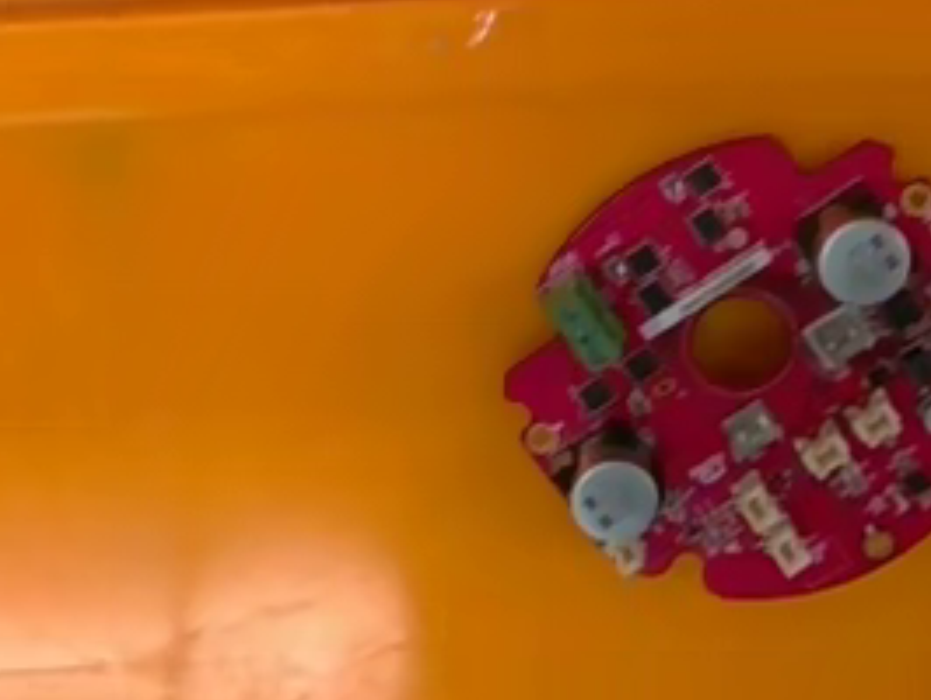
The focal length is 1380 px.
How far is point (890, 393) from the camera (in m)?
0.261
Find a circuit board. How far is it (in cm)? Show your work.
Location: (880, 323)
Edge pixels: (642, 181), (887, 560)
Span in the image = √((887 - 642)² + (560 - 181)²) = 451 px
Actual span ≈ 9.0 cm
Distance from the camera = focal length × actual span / span in the image = 1380 × 9.0 / 451 = 27.5 cm
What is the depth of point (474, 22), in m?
0.182
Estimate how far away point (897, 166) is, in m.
0.259
